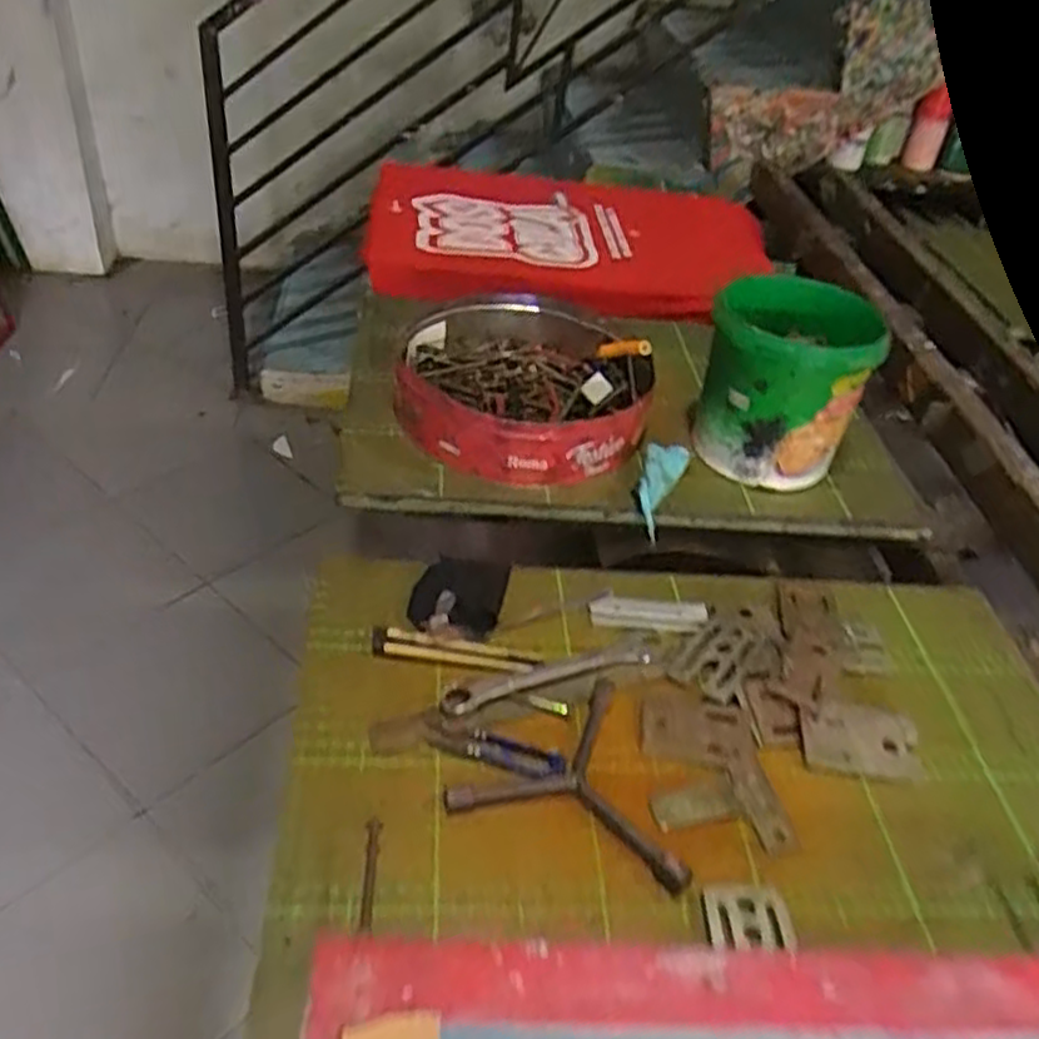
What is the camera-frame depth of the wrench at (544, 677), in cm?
65.5
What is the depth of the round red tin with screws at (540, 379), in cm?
90.7
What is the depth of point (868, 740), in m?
0.64
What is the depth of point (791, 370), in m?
0.79
